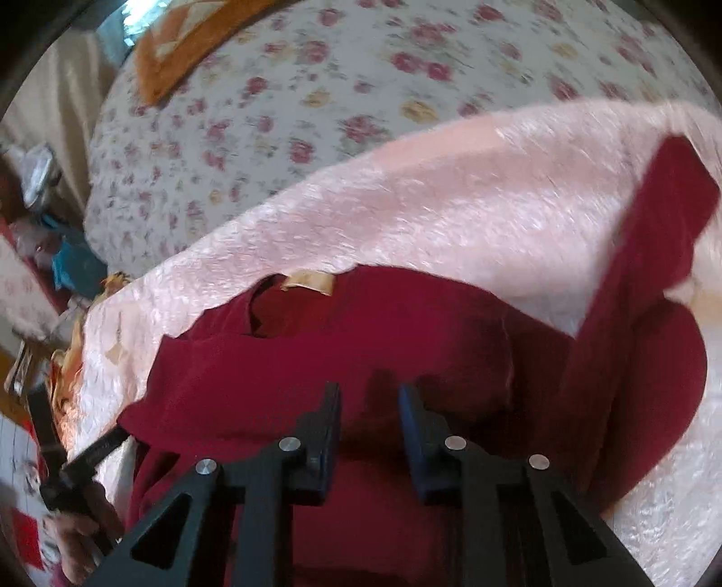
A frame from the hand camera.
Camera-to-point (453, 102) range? I'd estimate 17.0 centimeters.
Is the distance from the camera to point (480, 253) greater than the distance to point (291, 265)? No
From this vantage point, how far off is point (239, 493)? I'd say 6.2 centimeters.
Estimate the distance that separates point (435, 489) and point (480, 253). Roughly 16.9 centimeters in a straight line.
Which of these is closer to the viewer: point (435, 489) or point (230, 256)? Point (435, 489) is nearer.
